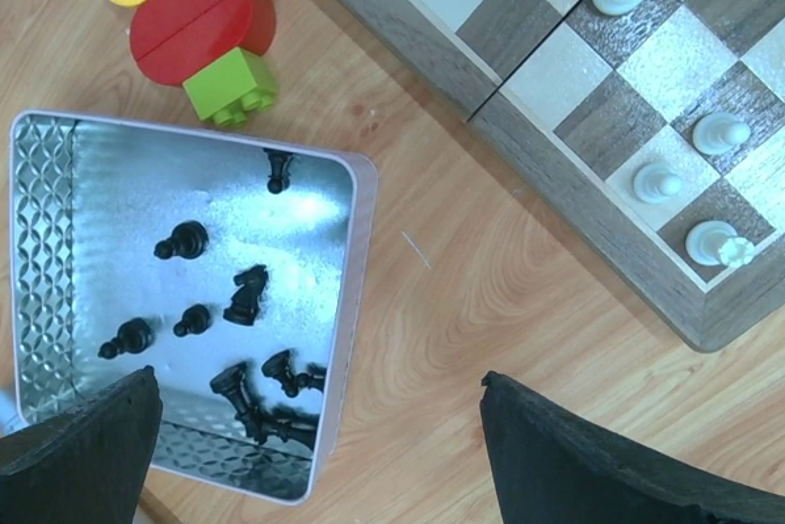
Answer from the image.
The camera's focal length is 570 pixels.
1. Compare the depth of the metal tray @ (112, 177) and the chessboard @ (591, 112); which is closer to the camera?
the chessboard
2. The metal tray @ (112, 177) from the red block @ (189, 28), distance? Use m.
0.097 m
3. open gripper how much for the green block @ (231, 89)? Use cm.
2.6 cm
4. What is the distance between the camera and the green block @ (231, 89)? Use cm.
25.4 cm
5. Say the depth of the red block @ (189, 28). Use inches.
9.9 in
